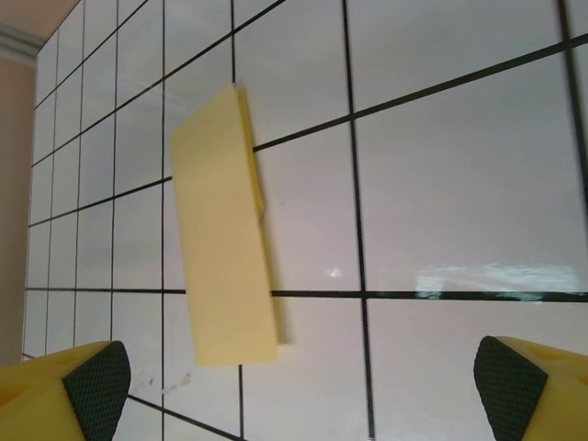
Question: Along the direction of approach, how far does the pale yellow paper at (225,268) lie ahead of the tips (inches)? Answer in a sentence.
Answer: Projected onto the approach axis, the distance from the fingertips to the pale yellow paper at (225,268) comes to 6.2 inches.

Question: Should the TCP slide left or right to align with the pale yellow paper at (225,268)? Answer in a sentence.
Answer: In this image, the pale yellow paper at (225,268) sits on the gripper's left.

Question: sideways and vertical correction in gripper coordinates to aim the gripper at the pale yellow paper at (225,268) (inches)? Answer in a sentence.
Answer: The gripper should go 2.1 inches to the left and 3.0 inches down.

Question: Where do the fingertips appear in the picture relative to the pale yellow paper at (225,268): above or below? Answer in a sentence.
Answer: In the picture, the fingertips are below the pale yellow paper at (225,268).

